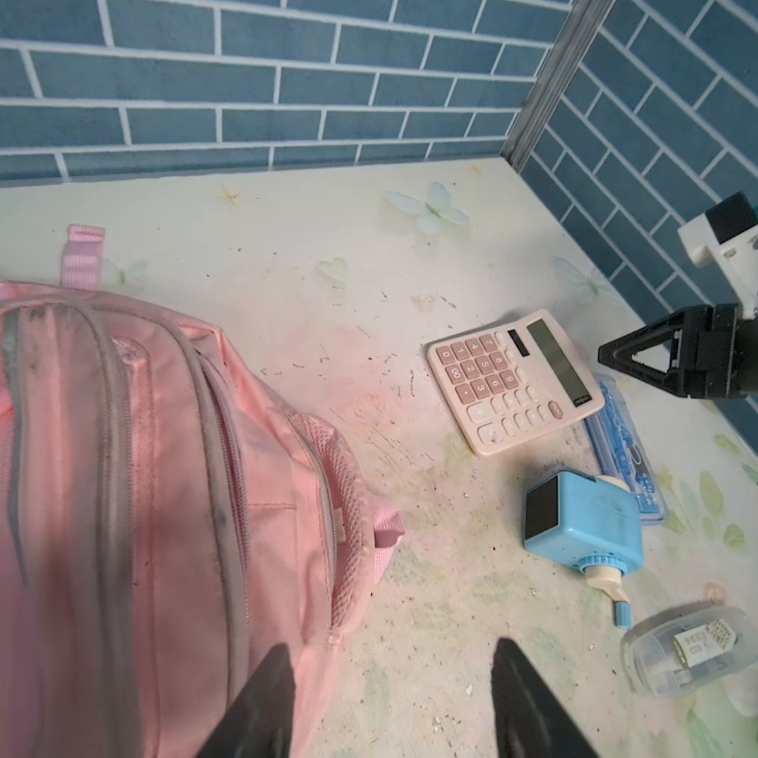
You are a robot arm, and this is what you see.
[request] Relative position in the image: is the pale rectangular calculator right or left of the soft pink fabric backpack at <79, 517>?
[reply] right
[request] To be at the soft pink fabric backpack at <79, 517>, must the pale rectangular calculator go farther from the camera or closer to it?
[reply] closer
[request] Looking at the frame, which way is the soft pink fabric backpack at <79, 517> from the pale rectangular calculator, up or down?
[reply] down
